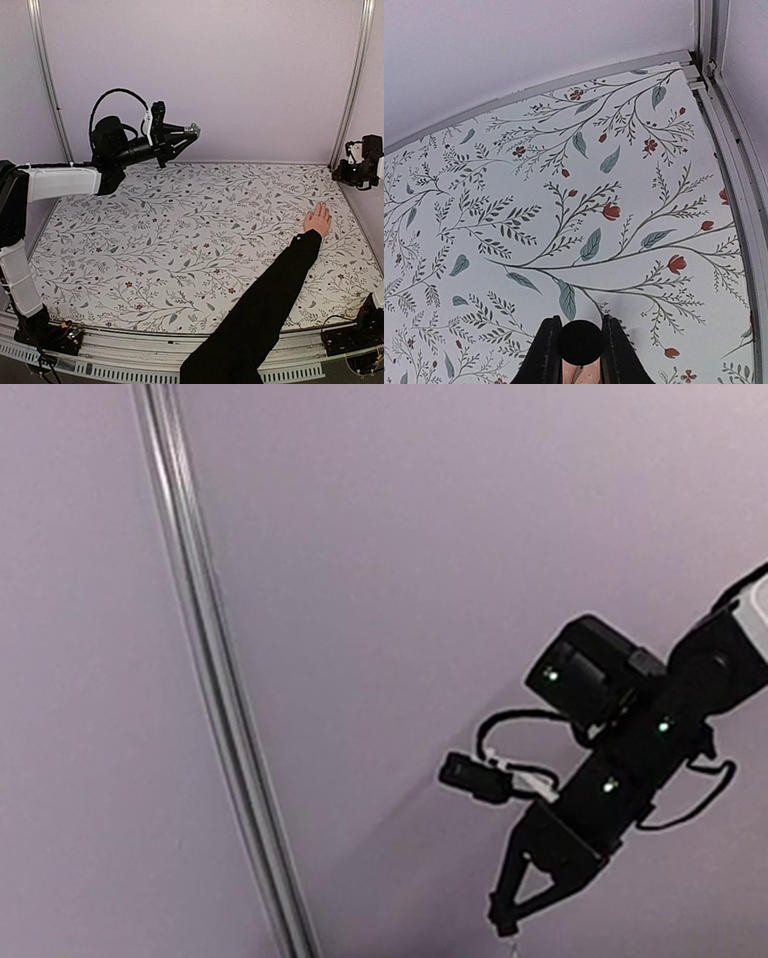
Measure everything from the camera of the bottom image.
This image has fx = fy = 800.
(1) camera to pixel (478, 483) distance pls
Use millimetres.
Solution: 694 mm.
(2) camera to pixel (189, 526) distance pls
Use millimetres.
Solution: 771 mm.
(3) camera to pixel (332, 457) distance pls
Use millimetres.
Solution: 728 mm.
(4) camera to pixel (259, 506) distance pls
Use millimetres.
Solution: 759 mm.
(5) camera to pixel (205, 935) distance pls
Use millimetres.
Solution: 704 mm.
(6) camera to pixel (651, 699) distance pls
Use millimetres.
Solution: 522 mm.
